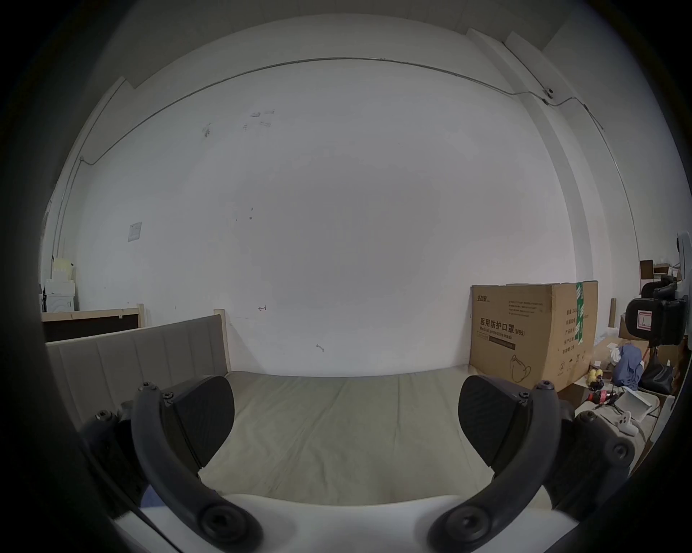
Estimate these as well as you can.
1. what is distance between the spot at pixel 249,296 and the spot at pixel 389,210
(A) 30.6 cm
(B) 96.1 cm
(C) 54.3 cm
B
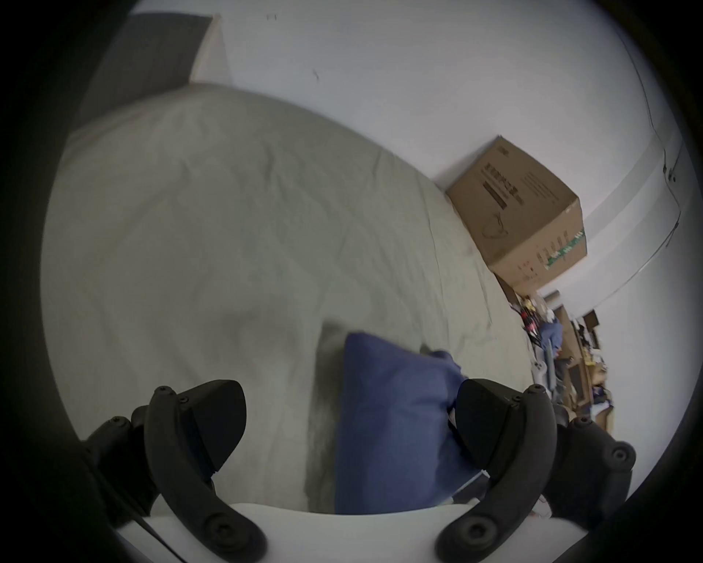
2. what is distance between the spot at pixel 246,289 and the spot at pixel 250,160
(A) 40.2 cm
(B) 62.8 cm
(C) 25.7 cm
C
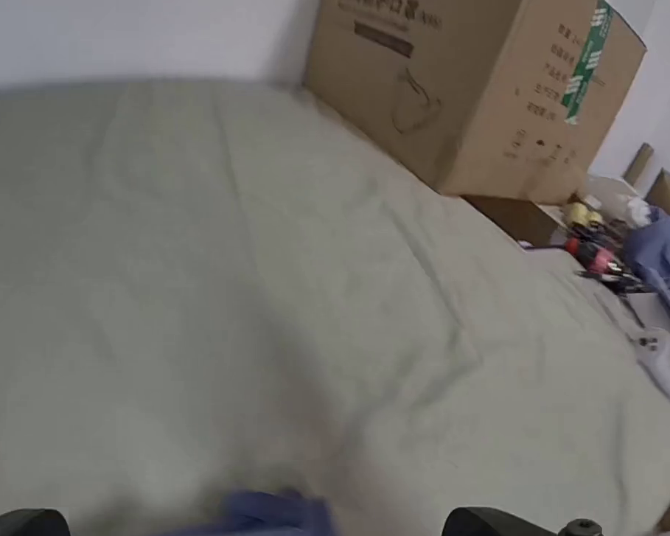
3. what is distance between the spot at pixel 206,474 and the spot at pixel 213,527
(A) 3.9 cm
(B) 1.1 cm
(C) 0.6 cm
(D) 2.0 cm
A
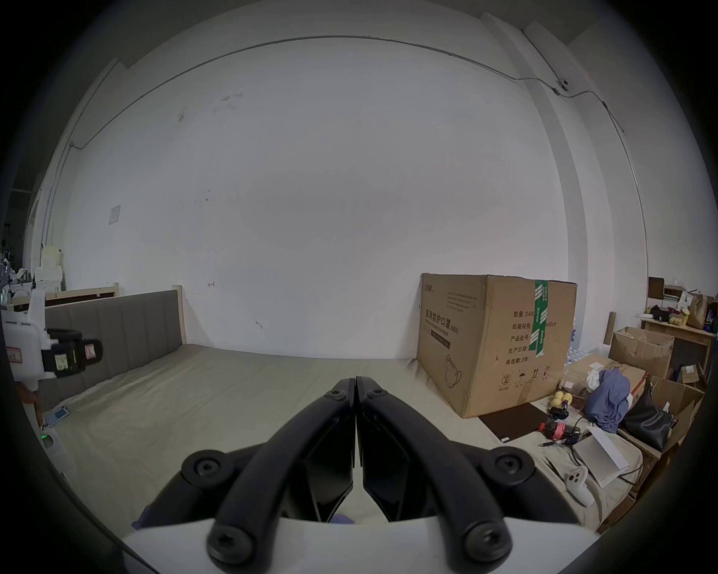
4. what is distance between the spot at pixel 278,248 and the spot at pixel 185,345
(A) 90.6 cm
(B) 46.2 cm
A
